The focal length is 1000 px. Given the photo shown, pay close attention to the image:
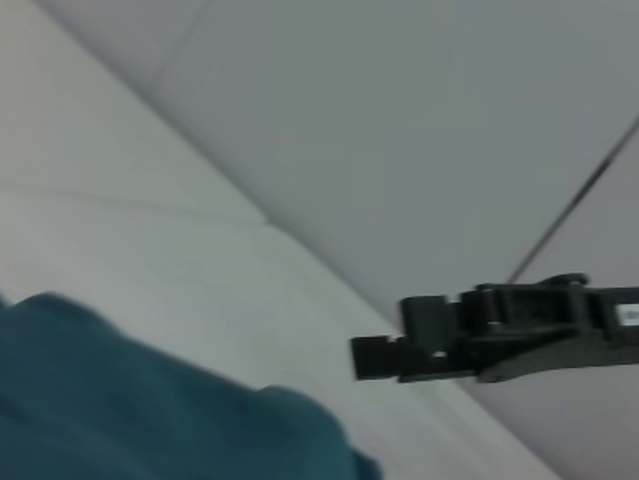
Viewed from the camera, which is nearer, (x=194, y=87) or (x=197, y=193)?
(x=197, y=193)

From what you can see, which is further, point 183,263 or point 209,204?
point 209,204

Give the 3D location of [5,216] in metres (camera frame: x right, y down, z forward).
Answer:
(-0.163, -0.012, 0.515)

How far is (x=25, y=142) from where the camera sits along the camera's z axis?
2.065 ft

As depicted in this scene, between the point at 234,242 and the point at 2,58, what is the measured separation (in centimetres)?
23.0

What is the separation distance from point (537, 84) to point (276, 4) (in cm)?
24.8

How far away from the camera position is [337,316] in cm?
75.7

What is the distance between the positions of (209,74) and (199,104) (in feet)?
0.095

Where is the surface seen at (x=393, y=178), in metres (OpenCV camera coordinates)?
(0.062, -0.052, 0.844)

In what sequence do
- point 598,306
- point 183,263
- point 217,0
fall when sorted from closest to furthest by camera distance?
point 598,306 < point 183,263 < point 217,0

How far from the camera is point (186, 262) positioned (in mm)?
636

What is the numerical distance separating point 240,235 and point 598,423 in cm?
30.3

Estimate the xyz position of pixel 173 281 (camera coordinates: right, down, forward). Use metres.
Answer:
(-0.087, 0.025, 0.593)

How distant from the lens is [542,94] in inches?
31.47

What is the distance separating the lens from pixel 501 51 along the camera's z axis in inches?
32.02

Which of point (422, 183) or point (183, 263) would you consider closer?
point (183, 263)

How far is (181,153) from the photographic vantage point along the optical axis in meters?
0.864

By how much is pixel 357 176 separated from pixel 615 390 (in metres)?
0.264

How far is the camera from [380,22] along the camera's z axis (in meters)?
0.854

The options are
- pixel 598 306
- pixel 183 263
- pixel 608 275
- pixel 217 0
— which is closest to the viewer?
pixel 598 306

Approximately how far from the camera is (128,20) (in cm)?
95.6

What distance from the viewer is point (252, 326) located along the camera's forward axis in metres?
0.617

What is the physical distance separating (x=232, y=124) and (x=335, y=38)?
0.404ft
